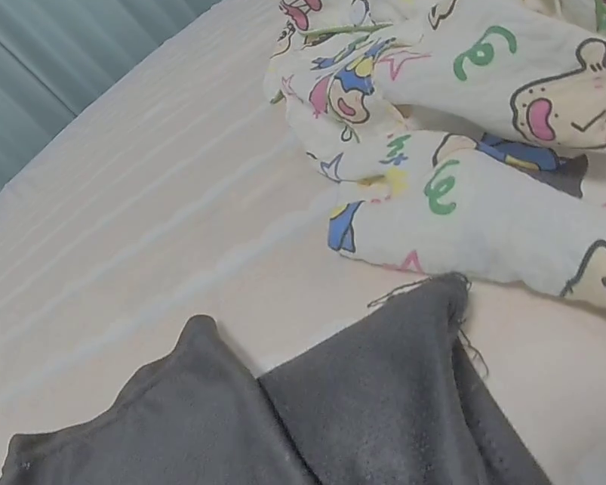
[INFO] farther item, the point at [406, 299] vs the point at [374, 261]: The point at [374, 261].
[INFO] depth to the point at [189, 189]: 0.283 m.
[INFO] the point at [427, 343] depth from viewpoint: 0.106 m.
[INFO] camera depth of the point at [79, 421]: 0.165 m.
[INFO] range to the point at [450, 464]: 0.088 m.
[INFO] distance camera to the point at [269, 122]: 0.291 m.
